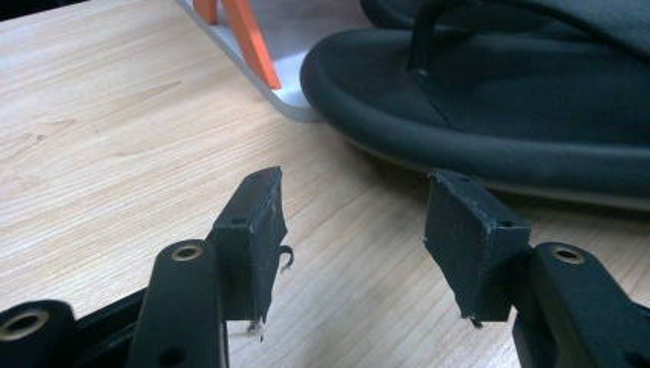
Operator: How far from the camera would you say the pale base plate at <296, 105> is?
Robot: 8.1 inches
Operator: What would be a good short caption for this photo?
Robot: Gripper approaching black sandals
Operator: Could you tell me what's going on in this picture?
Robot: Two dark gripper fingers with worn, frayed padding reach in over a light wood-grain surface. Beyond them is a pair of black thong-style sandals, next to a pale flat base with slanted orange pieces on it.
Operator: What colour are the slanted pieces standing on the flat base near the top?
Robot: Orange
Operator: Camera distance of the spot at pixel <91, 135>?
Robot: 8.2 inches
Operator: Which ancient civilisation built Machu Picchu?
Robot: Machu Picchu was built by the Inca in the 15th century.
